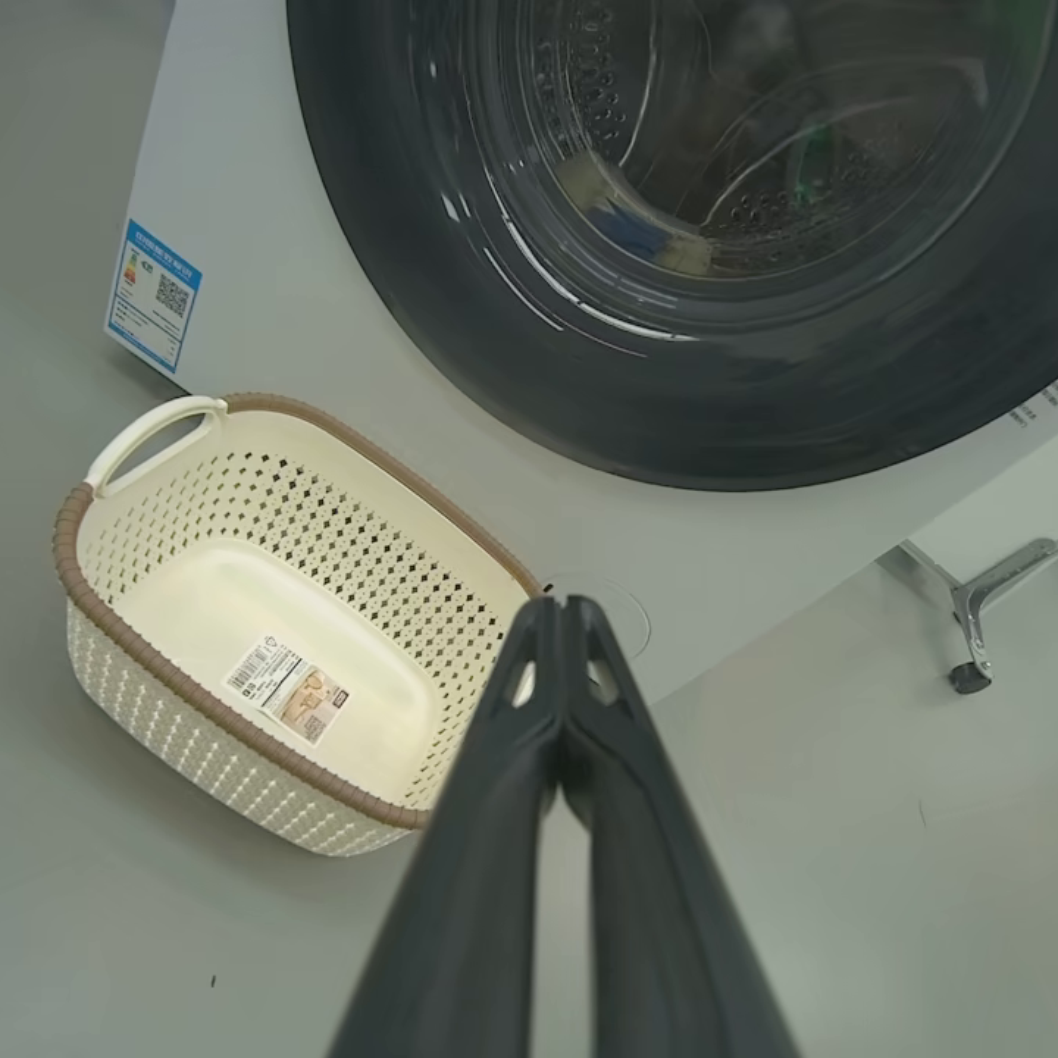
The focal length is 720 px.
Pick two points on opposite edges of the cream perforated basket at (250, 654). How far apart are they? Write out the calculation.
Physical size ≈ 23.7 cm
Opposite edges: (173, 766), (388, 456)
Apparent size = √((388 - 173)² + (766 - 456)²) = 377 px
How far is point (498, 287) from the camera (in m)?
0.443
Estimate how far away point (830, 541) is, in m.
0.506
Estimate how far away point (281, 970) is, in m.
0.416
